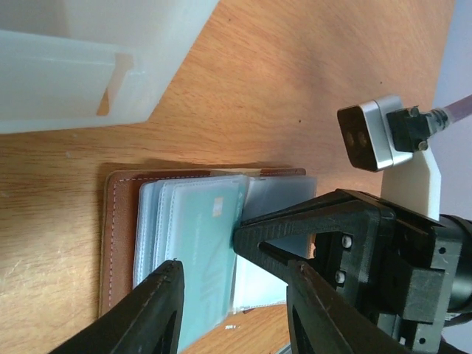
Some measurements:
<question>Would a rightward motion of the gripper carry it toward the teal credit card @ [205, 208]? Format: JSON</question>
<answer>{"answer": false}</answer>
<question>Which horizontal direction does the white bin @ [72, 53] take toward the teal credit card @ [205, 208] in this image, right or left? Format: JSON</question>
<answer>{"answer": "right"}</answer>
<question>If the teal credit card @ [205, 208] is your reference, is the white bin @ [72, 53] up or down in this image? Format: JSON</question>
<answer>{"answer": "up"}</answer>
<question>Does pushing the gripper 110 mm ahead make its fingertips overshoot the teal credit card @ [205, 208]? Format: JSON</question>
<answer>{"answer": true}</answer>
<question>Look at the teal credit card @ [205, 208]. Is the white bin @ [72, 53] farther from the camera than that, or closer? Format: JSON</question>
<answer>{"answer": "closer"}</answer>
